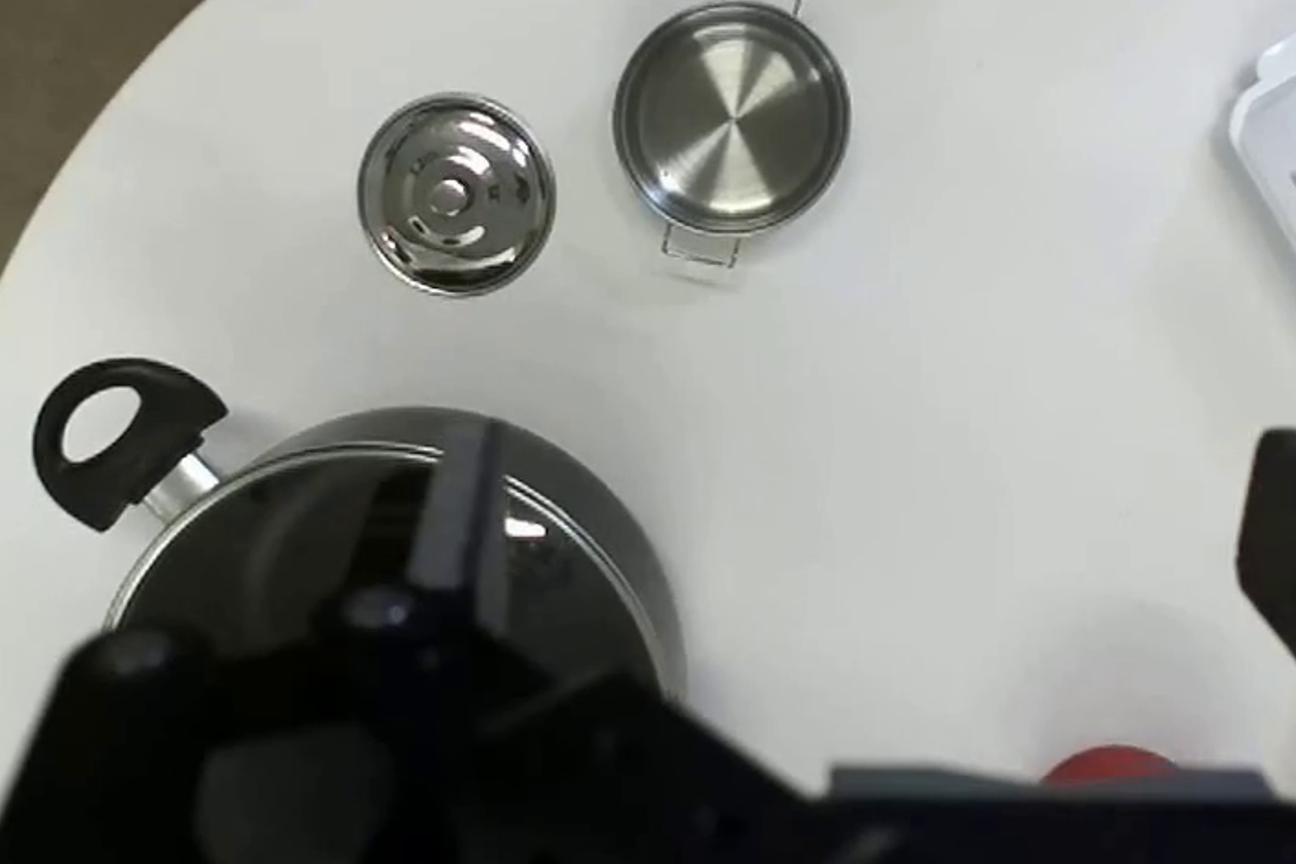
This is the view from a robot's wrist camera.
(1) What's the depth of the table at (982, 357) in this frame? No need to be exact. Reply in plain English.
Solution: Its depth is about 62 cm.
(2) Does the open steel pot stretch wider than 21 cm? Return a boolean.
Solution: false
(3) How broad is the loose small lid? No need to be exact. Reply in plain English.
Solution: roughly 9 cm
